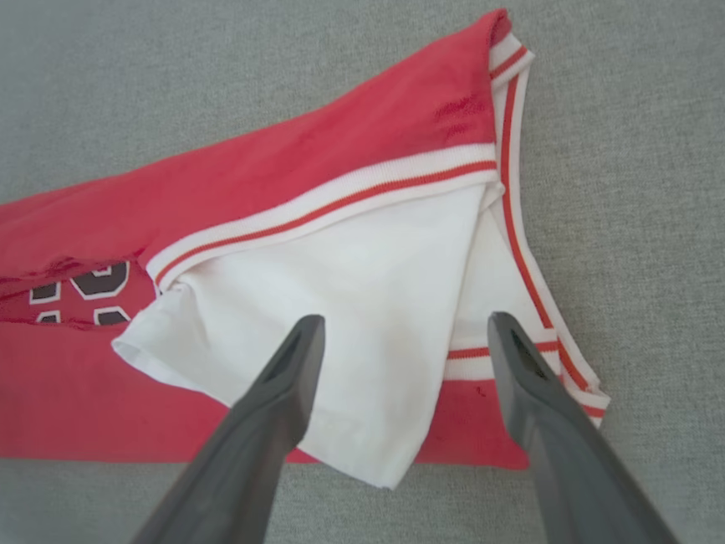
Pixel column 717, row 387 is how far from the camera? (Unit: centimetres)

13.3 centimetres

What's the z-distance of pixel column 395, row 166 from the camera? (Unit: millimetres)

165 millimetres

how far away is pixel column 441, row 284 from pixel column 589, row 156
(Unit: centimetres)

8.2 centimetres

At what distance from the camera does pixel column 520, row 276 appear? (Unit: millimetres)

155 millimetres

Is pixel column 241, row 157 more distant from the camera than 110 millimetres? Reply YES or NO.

YES

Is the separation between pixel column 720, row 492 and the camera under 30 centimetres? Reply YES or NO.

YES

